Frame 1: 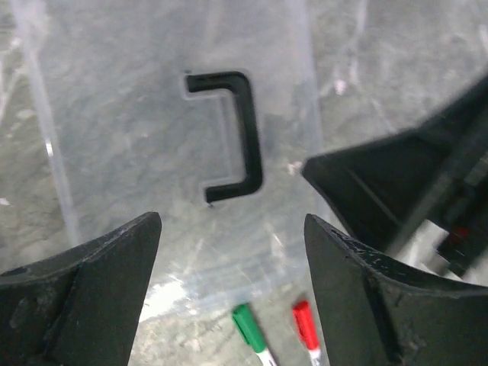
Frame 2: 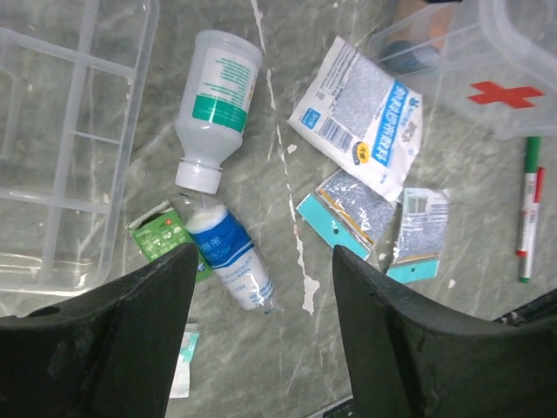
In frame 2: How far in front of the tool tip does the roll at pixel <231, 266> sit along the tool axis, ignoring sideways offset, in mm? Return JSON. {"result_mm": 45}
